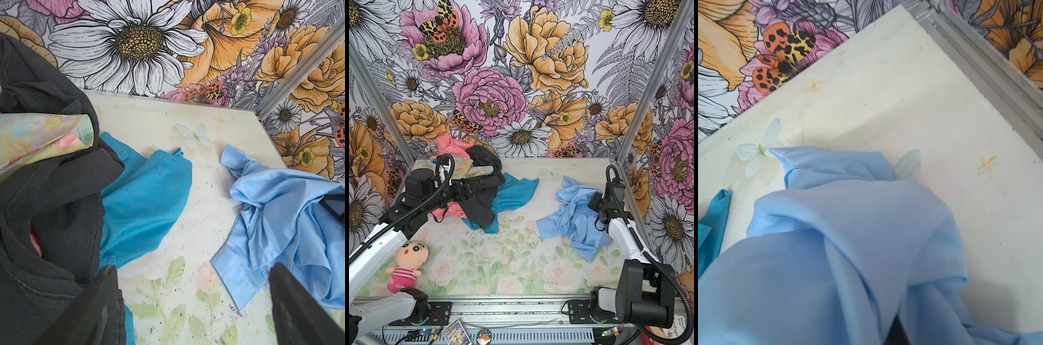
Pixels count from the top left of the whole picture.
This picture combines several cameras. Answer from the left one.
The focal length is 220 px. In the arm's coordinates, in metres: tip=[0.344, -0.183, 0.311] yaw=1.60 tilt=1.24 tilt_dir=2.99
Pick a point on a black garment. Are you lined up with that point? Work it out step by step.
Black garment: pixel (40, 201)
Spot straight below the gripper: (84, 338)
Offset right in the image ≈ -0.090 m
Offset up in the image ≈ 0.093 m
Image right, in the arm's axes = (cos(yaw), sin(yaw)) = (cos(1.60), sin(1.60)) = (-0.029, 1.000)
Image up, in the arm's axes = (-sin(yaw), cos(yaw)) = (-1.000, -0.029)
Move = offset right × image right + offset up × image up = -0.090 × (-0.029, 1.000) + 0.093 × (-1.000, -0.029) = (-0.090, -0.093) m
Goal = tip + move = (0.344, -0.183) + (-0.090, -0.093) = (0.254, -0.276) m
Length of the move = √((-0.090)² + (-0.093)²) = 0.129 m
Lined up (within 0.02 m)? 0.129 ≥ 0.02, so no
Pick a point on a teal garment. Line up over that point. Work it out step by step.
Teal garment: pixel (147, 201)
Spot straight below the gripper: (84, 338)
Offset right in the image ≈ 0.047 m
Offset up in the image ≈ 0.183 m
Image right, in the arm's axes = (cos(yaw), sin(yaw)) = (cos(1.60), sin(1.60)) = (-0.029, 1.000)
Image up, in the arm's axes = (-sin(yaw), cos(yaw)) = (-1.000, -0.029)
Move = offset right × image right + offset up × image up = 0.047 × (-0.029, 1.000) + 0.183 × (-1.000, -0.029) = (-0.184, 0.042) m
Goal = tip + move = (0.344, -0.183) + (-0.184, 0.042) = (0.160, -0.141) m
Length of the move = √((-0.184)² + 0.042²) = 0.189 m
Lined up before moving (within 0.02 m)? 0.189 ≥ 0.02, so no
